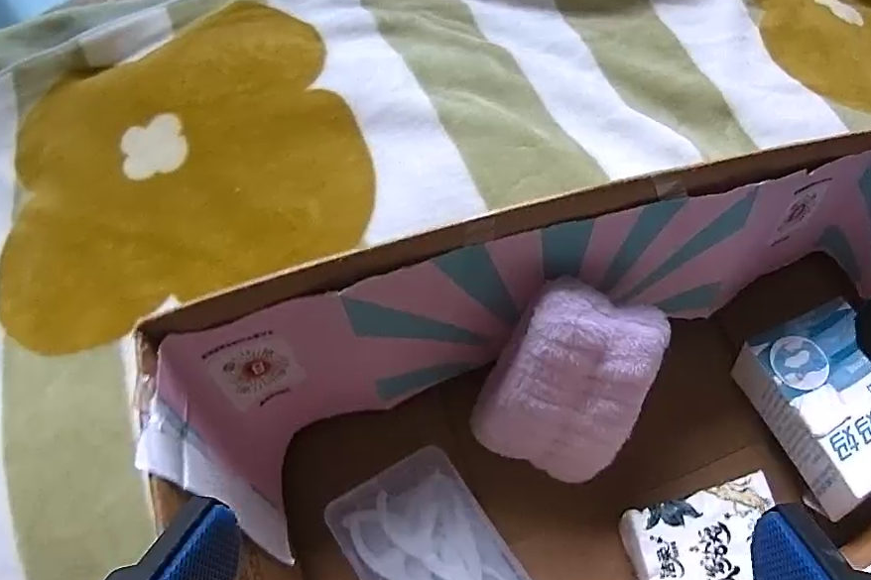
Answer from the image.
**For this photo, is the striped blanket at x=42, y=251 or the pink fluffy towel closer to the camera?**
Going with the pink fluffy towel.

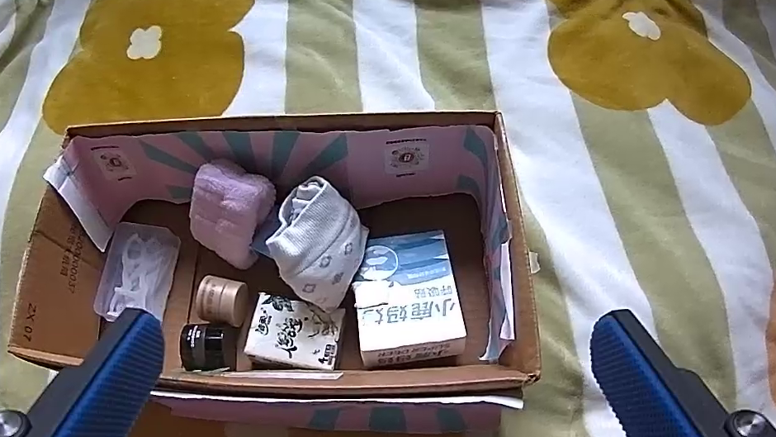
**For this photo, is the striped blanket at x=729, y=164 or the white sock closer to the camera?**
Going with the white sock.

